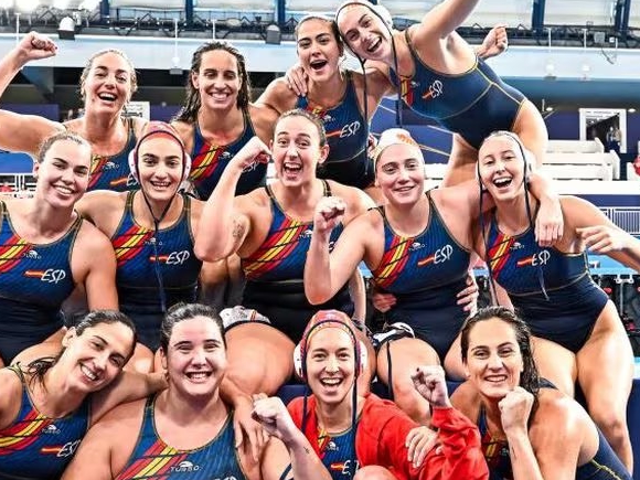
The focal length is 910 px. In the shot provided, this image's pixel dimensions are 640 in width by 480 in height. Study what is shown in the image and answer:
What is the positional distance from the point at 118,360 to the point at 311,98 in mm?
1647

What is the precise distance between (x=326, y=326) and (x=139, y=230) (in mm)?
943

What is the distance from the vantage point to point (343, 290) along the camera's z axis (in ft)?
10.7

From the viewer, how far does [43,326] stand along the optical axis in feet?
10.4

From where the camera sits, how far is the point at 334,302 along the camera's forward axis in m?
3.26

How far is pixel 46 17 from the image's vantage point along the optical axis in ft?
57.2

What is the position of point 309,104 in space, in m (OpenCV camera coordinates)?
(-0.05, -0.56, 3.85)

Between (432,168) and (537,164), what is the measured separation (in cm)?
1245

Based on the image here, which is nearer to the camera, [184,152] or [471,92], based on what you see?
[184,152]

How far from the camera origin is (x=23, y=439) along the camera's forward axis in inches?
102

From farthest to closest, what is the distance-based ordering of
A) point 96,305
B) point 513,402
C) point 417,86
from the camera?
point 417,86 > point 96,305 > point 513,402

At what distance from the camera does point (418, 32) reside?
366 centimetres

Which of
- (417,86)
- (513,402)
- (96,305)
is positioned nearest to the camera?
(513,402)

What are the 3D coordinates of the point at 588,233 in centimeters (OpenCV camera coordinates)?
(88, -2, 308)

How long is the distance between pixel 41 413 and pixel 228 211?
2.95 feet

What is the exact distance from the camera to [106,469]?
8.50 ft

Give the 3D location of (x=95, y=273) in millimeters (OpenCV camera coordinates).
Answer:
(-766, 113, 3064)

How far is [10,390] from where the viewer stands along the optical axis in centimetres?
256

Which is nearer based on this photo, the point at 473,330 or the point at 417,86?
the point at 473,330

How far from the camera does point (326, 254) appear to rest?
2.94 meters

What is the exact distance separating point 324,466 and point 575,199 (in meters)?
1.40

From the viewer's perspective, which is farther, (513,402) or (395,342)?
(395,342)

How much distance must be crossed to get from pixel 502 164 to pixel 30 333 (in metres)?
1.73
